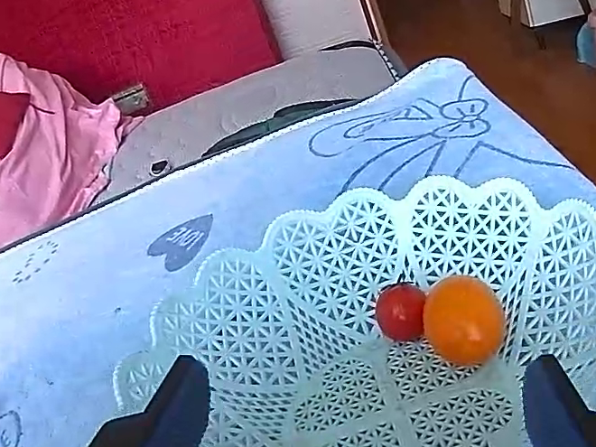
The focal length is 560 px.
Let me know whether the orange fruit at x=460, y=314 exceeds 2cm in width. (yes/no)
Yes.
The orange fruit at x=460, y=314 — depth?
About 23.2cm.
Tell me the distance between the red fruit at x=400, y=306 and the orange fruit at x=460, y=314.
About 3.4cm.
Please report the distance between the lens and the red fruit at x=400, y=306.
About 25.6cm.
